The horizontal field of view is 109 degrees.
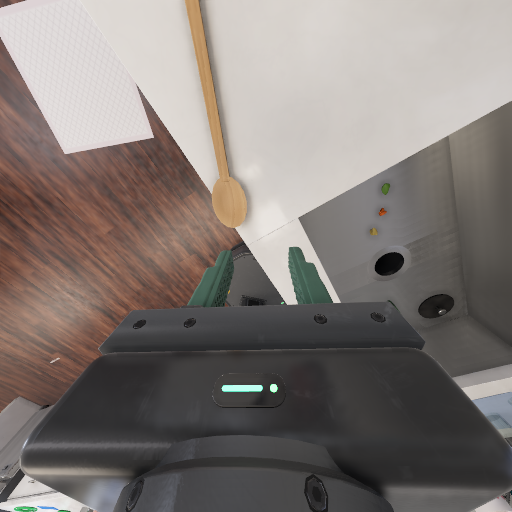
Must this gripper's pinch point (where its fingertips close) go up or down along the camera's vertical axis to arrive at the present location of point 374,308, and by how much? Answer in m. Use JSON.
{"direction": "down", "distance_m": 0.018}

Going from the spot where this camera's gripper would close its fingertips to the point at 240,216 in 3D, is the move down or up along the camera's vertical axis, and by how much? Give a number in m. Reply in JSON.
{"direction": "up", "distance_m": 0.070}

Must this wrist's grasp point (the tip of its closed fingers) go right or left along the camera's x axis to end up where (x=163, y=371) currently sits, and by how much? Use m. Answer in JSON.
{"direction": "left", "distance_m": 0.032}

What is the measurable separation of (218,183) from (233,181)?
24 millimetres

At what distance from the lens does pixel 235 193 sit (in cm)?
29.3

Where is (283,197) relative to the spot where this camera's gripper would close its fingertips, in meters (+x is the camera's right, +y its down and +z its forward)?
(0.041, -0.098, 0.133)

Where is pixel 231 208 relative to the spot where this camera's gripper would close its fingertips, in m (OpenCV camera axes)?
(-0.046, -0.082, 0.141)

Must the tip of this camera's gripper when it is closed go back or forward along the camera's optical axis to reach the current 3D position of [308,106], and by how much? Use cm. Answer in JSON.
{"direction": "forward", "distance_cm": 7.8}

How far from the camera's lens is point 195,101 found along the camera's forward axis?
243 mm

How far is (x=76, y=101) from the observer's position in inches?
38.49

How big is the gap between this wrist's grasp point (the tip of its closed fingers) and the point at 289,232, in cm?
17.6

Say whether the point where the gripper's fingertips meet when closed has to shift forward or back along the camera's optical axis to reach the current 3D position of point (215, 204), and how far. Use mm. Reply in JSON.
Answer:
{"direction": "forward", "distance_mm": 135}

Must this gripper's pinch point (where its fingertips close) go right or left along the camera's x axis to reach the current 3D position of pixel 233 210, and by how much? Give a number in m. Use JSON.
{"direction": "left", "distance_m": 0.042}

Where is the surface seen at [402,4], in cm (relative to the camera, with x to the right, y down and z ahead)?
(16.1, -27.6, 19.8)

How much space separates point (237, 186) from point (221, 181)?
0.084 ft

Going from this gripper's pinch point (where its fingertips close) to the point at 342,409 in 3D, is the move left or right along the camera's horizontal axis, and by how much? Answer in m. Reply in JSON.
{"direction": "right", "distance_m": 0.016}

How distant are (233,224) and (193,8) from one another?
24.8cm

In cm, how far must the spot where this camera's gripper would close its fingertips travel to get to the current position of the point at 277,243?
17.7

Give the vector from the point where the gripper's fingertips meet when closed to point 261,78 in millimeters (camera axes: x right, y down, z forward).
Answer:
(3, -228, 66)

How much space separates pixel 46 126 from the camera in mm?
1035
